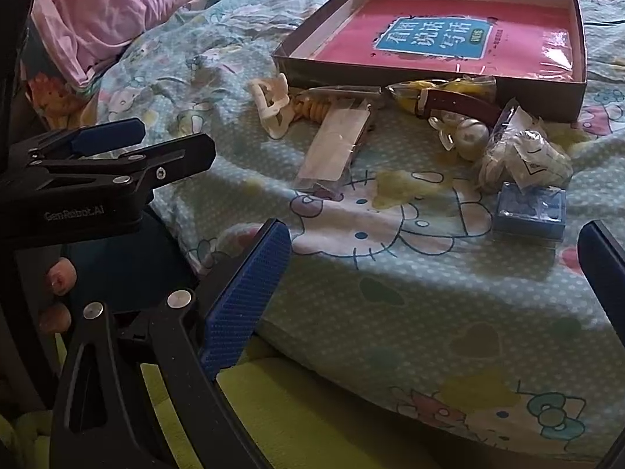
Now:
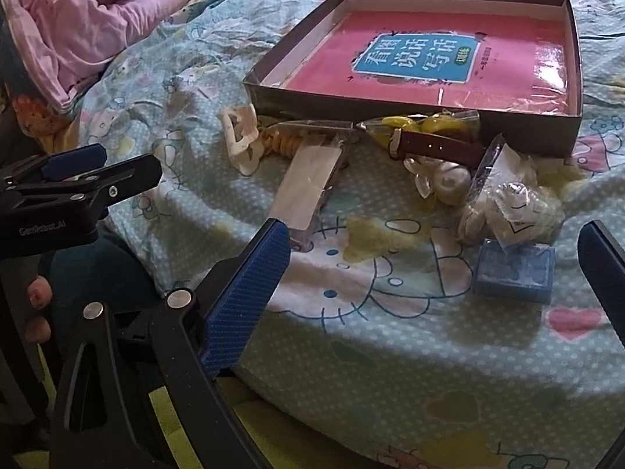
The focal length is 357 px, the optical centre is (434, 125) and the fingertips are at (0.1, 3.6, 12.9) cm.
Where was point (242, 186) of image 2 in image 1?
[273, 146]
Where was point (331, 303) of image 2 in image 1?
[362, 244]
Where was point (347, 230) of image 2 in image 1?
[375, 181]
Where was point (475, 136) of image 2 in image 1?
[492, 99]
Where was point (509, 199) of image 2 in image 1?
[525, 145]
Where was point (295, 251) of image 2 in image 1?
[326, 201]
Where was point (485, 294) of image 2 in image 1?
[504, 231]
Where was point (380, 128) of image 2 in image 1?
[407, 91]
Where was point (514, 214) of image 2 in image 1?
[530, 158]
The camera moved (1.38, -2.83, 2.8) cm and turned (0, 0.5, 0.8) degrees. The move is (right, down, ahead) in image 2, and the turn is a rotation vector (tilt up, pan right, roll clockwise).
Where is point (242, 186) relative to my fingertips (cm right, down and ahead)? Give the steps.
In image 1: (273, 146)
Lens distortion: too large to triangulate
Depth ~ 25.4 cm
Right of the camera ~ -15.3 cm
Down from the camera ~ 4.9 cm
From the fingertips = (right, down, depth) - fingertips = (-15.3, 4.9, 25.4) - (0.1, 3.6, 12.9) = (-15.4, 1.3, 12.5) cm
If I closed now, would that point be between the fingertips? no
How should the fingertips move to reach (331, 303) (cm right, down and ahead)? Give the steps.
In image 1: (362, 244)
Lens distortion: too large to triangulate
Depth ~ 18.1 cm
Right of the camera ~ -5.9 cm
Down from the camera ~ 10.3 cm
From the fingertips = (right, down, depth) - fingertips = (-5.9, 10.3, 18.1) - (0.1, 3.6, 12.9) = (-6.0, 6.7, 5.2) cm
If I closed now, would that point be between the fingertips? no
